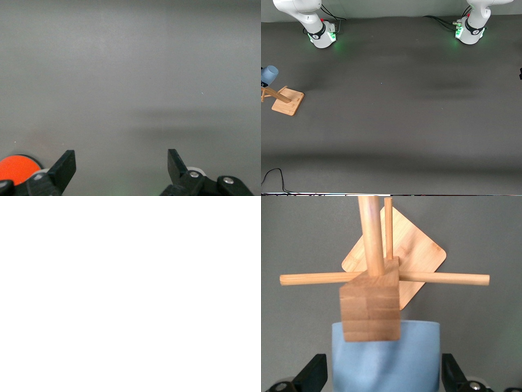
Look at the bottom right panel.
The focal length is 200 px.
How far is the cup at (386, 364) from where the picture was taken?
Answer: Approximately 4.2 in
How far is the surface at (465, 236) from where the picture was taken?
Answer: Approximately 15.5 in
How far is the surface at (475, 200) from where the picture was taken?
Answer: Approximately 14.9 in
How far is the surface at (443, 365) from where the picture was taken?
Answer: Approximately 5.6 in
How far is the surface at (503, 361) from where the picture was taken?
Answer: Approximately 17.9 in
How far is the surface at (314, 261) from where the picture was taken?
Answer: Approximately 16.3 in
